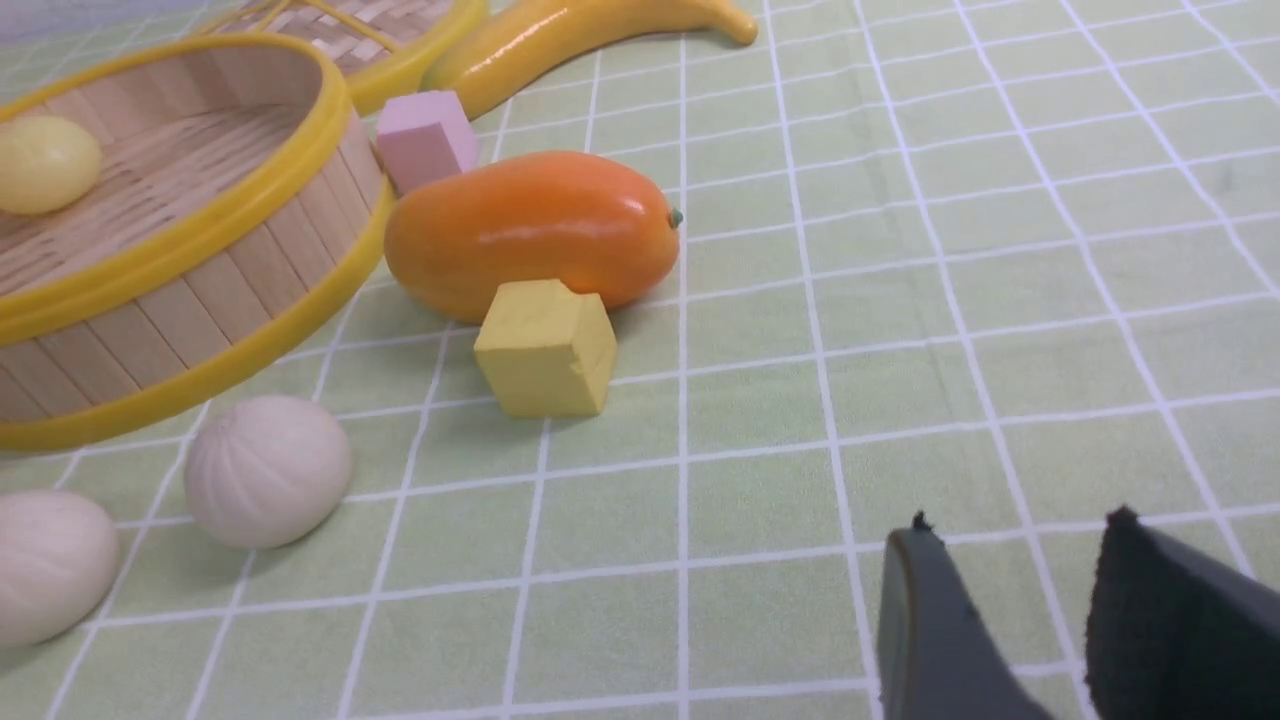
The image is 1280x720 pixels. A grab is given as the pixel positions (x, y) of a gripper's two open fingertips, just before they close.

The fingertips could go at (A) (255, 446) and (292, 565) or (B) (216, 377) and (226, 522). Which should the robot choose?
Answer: A

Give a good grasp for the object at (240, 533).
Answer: [[165, 559], [400, 429]]

